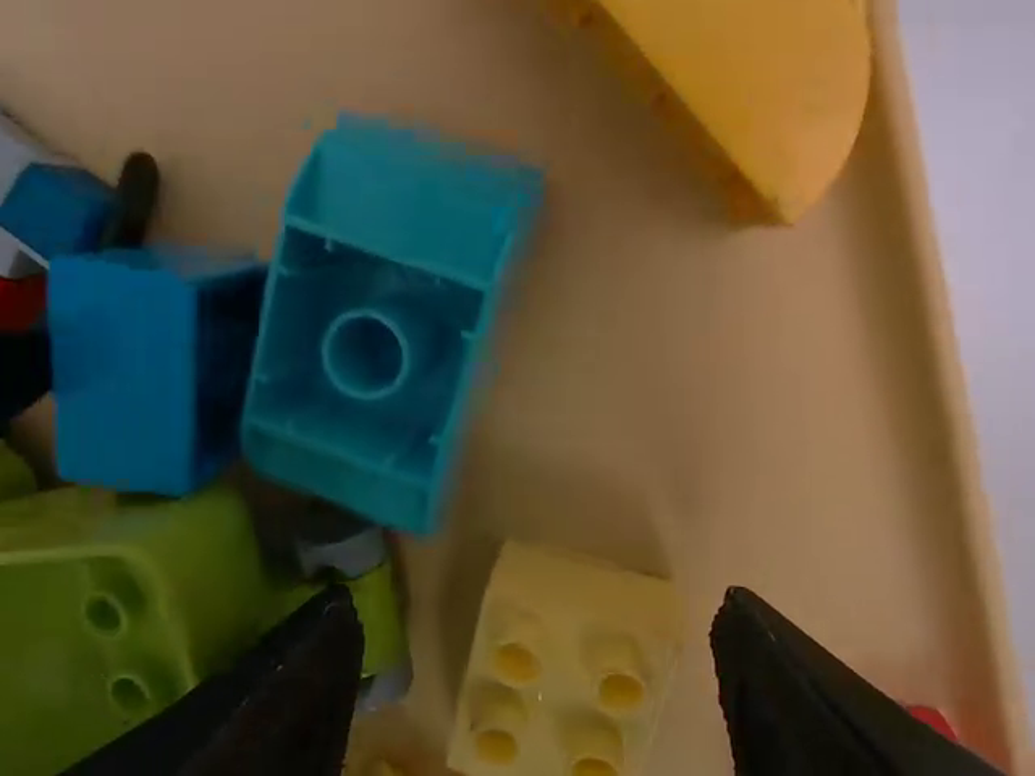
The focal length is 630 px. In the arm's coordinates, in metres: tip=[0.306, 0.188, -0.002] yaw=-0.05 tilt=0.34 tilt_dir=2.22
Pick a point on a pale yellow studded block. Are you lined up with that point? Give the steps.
Pale yellow studded block: pixel (558, 671)
Going straight down, the gripper lands at: (539, 611)
Error right in the image ~ 0.004 m
Error up in the image ~ -0.011 m
Image right, in the arm's axes = (cos(yaw), sin(yaw)) = (cos(-0.05), sin(-0.05)) = (0.999, -0.050)
Image up, in the arm's axes = (-sin(yaw), cos(yaw)) = (0.050, 0.999)
Move = error right * image right + error up * image up = 0.004 * (0.999, -0.050) + (-0.011) * (0.050, 0.999) = (0.003, -0.011) m
Target = tip + move = (0.306, 0.188) + (0.003, -0.011) = (0.309, 0.177) m
Length of the move = sqrt(0.003**2 + (-0.011)**2) = 0.011 m
Lined up (within 0.02 m)? 0.011 < 0.02, so yes
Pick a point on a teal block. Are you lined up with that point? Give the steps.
Teal block: pixel (380, 316)
Going straight down, the gripper lands at: (539, 611)
Error right in the image ~ -0.021 m
Error up in the image ~ 0.046 m
Image right, in the arm's axes = (cos(yaw), sin(yaw)) = (cos(-0.05), sin(-0.05)) = (0.999, -0.050)
Image up, in the arm's axes = (-sin(yaw), cos(yaw)) = (0.050, 0.999)
Move = error right * image right + error up * image up = -0.021 * (0.999, -0.050) + 0.046 * (0.050, 0.999) = (-0.019, 0.047) m
Target = tip + move = (0.306, 0.188) + (-0.019, 0.047) = (0.287, 0.235) m
Length of the move = sqrt((-0.019)**2 + 0.047**2) = 0.051 m
Lined up (within 0.02 m)? 0.051 >= 0.02, so no
